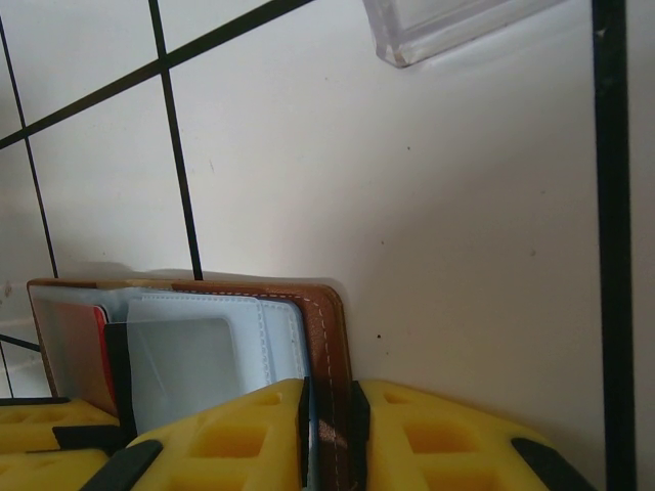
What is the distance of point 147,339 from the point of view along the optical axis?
0.124 meters

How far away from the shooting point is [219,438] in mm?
71

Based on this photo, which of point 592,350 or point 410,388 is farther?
point 410,388

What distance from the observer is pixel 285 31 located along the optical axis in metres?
0.086

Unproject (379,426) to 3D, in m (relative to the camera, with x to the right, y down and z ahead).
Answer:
(0.009, 0.031, 0.070)

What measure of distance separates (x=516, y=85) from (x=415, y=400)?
58 millimetres

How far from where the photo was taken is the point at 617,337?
61mm

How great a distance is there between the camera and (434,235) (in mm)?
75

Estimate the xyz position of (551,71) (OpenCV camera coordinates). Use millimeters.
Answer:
(34, -27, 60)

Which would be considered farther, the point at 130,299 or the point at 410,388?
the point at 130,299

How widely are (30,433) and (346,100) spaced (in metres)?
0.142

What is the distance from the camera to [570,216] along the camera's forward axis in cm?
6.2

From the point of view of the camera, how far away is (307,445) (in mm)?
92

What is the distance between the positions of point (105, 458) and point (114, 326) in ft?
0.128

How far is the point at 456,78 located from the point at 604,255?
37 mm

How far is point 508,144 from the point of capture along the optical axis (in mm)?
65

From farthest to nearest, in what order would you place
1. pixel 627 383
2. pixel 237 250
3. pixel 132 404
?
pixel 132 404, pixel 237 250, pixel 627 383

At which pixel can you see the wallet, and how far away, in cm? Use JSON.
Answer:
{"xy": [330, 327], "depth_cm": 8.9}
